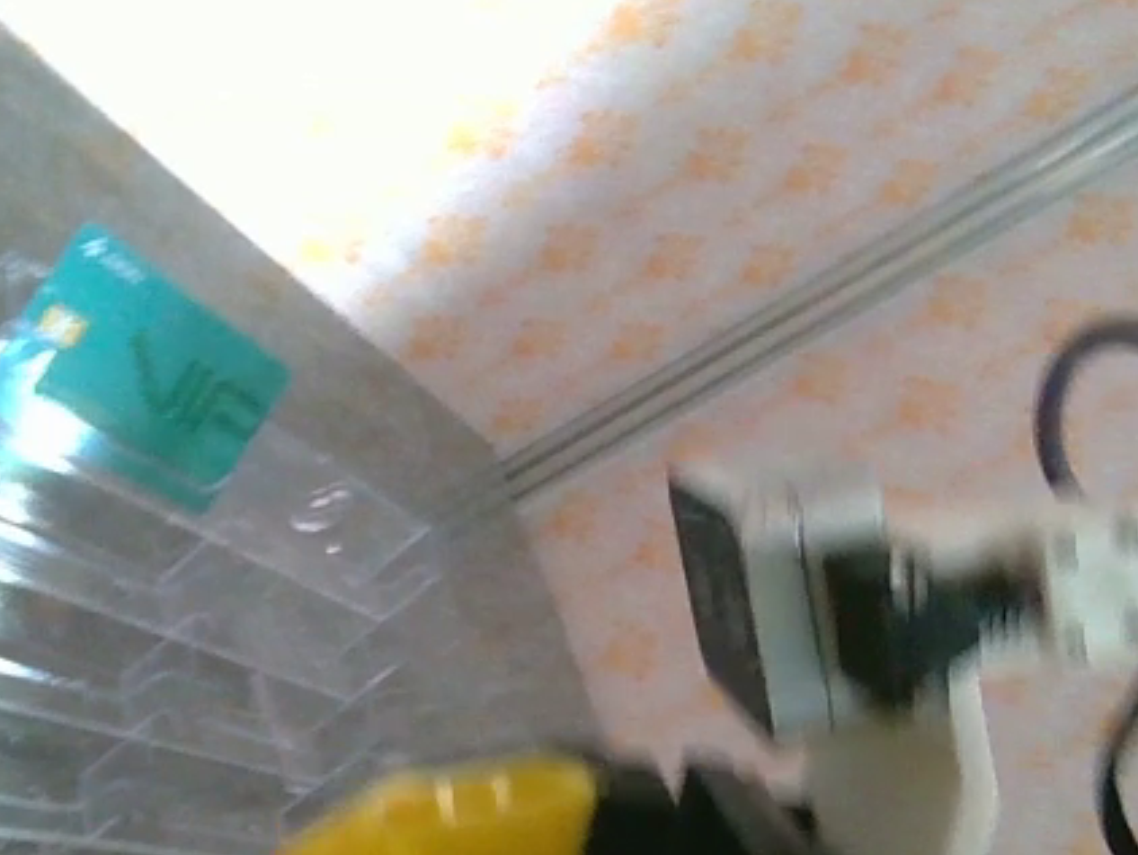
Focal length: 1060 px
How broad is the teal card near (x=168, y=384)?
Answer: about 5.4 cm
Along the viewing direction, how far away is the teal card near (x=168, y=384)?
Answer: about 30.4 cm
